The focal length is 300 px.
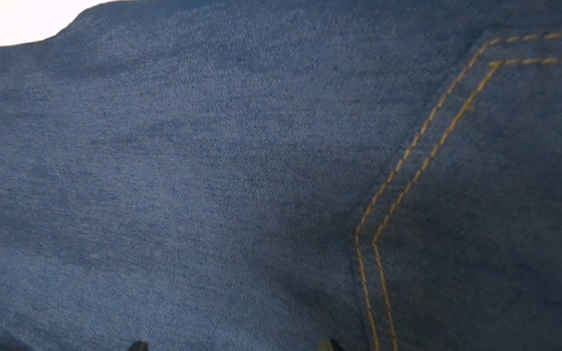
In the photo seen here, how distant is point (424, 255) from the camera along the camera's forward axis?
0.12m

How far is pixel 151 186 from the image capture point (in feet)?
0.50

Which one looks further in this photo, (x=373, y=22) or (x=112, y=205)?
(x=112, y=205)

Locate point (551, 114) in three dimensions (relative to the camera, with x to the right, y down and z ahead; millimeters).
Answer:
(87, -19, 116)

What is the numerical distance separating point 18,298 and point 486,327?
0.25 metres

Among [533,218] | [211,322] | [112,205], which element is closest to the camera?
[533,218]

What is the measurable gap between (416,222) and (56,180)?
0.21 m

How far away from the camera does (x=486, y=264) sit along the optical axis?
11.9cm

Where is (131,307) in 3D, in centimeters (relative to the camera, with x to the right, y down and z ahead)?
(-8.0, 6.6, 14.6)

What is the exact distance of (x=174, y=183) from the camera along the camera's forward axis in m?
0.15

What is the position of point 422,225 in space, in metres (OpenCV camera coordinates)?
(0.052, 0.018, 0.124)

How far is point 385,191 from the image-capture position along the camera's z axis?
127 millimetres

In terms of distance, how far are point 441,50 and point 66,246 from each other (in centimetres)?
21.0

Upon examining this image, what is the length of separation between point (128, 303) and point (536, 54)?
0.20 meters

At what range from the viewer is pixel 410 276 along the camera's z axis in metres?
0.12

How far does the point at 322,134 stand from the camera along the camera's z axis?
133 mm

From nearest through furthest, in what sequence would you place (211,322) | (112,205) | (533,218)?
(533,218) < (211,322) < (112,205)

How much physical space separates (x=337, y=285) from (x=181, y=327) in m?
0.08

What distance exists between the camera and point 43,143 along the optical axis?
0.19 metres

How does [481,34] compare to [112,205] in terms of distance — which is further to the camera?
[112,205]

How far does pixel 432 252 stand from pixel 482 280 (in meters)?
0.02

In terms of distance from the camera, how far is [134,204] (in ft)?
0.51

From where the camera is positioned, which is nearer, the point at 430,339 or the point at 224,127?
the point at 430,339
